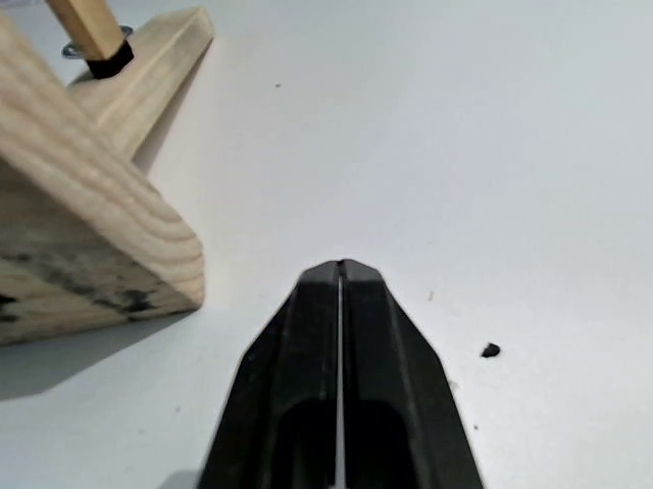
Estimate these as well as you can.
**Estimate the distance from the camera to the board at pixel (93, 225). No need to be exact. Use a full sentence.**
The range from the camera to the board at pixel (93, 225) is 66 millimeters.

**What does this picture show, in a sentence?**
It shows a black gripper over a mostly bare white surface, with some light wooden pieces on the left.

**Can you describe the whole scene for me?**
A closed black gripper points into view from the bottom, above a plain white surface. At the left are pieces of pale wood, with a thinner stick with a black end near the top. A few small dark specks are scattered on the surface.

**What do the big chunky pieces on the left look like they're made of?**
They look like pale wood with visible grain.

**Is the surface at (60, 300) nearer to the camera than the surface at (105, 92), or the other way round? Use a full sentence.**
In the depth comparison of the surface at (105, 92) and the surface at (60, 300), the closer one is the surface at (60, 300).

